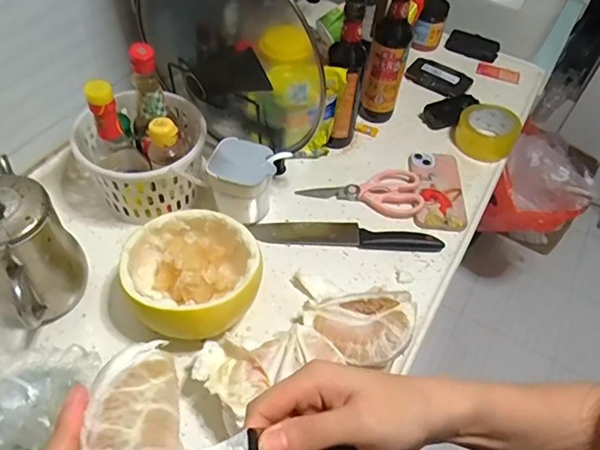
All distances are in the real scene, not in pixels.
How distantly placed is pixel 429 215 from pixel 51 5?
0.601 meters

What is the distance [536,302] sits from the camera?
63.64 inches

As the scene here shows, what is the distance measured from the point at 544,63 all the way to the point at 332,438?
5.450 ft

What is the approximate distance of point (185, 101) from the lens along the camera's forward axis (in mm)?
710

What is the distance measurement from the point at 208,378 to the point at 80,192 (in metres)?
0.379

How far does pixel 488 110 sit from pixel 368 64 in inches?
9.20

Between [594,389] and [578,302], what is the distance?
1449 millimetres

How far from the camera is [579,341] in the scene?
61.62 inches

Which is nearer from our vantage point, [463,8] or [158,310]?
[158,310]

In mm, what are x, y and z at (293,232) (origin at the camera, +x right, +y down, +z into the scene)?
(-10, 12, 729)

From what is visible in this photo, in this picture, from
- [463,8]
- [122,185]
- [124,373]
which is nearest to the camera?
[124,373]

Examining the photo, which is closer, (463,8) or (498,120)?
(498,120)

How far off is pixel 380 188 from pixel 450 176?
126 mm

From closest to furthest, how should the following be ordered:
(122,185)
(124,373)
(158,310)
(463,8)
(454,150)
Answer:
(124,373) < (158,310) < (122,185) < (454,150) < (463,8)

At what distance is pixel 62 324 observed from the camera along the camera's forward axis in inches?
24.26

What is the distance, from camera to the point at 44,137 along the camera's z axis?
0.738 meters

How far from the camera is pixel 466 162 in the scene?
33.03 inches

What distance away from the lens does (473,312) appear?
158.7cm

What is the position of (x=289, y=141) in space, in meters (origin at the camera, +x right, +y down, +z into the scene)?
(-0.016, -0.131, 0.769)

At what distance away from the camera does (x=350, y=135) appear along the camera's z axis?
2.721 feet

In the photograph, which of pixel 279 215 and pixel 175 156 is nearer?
pixel 175 156

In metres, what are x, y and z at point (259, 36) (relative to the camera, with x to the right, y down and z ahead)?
(-0.064, -0.301, 0.786)

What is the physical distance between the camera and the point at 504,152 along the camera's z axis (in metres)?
0.846
